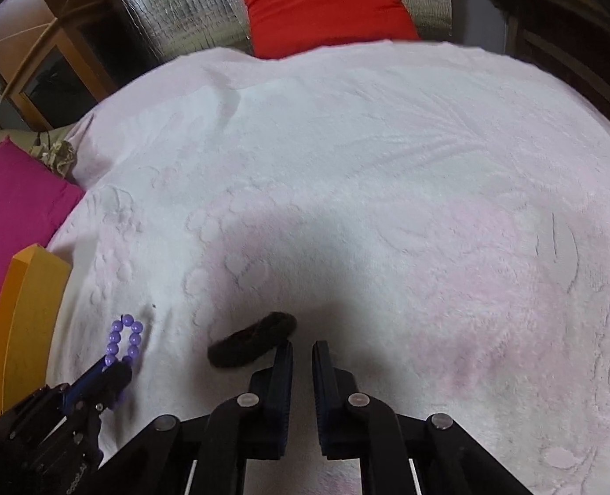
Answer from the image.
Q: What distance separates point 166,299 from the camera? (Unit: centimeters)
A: 18.3 centimeters.
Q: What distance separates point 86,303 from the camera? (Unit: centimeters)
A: 20.6 centimeters.
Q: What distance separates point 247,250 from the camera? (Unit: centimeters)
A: 18.0 centimeters.
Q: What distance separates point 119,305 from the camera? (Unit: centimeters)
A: 19.5 centimeters.
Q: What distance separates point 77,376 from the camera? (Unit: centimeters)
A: 16.2 centimeters.
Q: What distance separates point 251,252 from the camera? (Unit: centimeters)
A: 17.8 centimeters.
